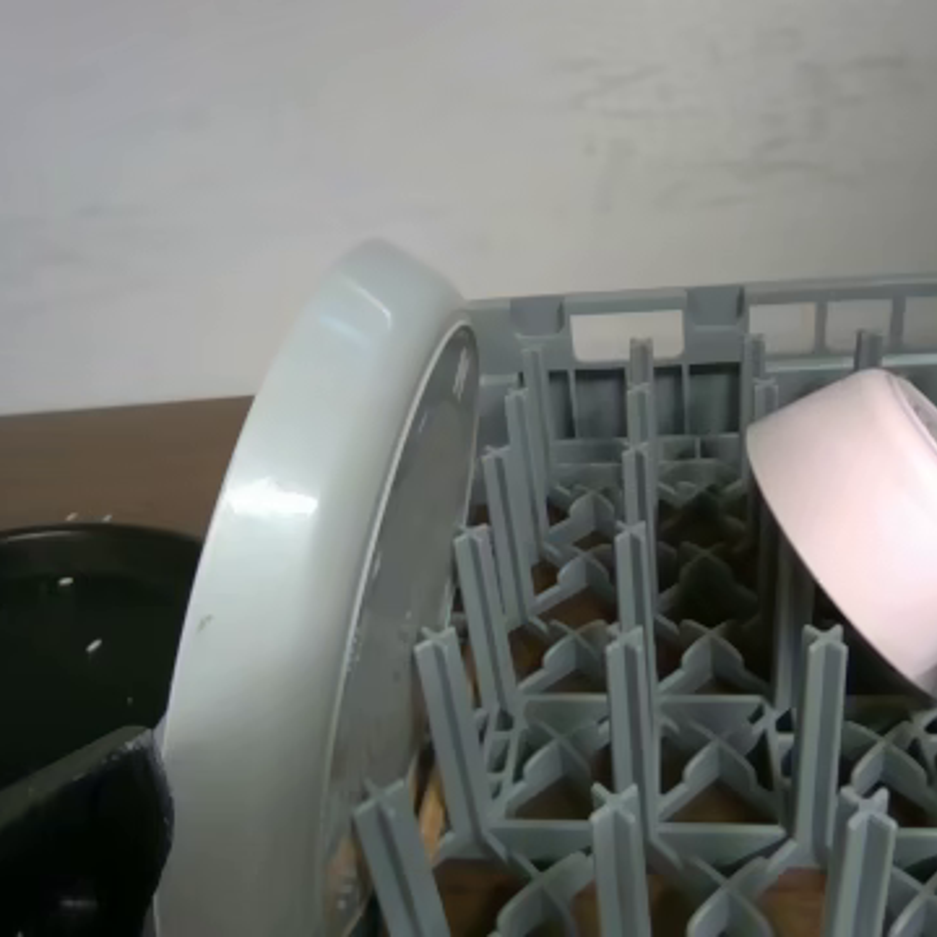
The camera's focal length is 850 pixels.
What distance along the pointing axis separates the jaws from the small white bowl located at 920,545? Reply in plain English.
The approach-axis offset between the TCP and the small white bowl located at 920,545 is 5.9 inches.

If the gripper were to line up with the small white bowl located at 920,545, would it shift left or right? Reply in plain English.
The small white bowl located at 920,545 lies to the gripper's right.

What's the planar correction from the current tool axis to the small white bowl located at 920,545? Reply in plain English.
Aligning the claw with the small white bowl located at 920,545 in gripper coordinates takes 4.2 inches right and 2.2 inches down.

